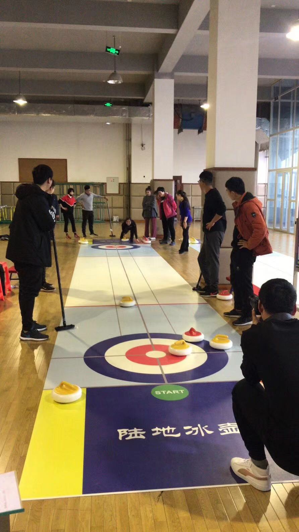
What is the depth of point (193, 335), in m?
4.86
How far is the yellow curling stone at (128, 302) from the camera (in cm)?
630.9
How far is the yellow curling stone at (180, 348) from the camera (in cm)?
445.7
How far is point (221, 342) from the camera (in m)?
4.64
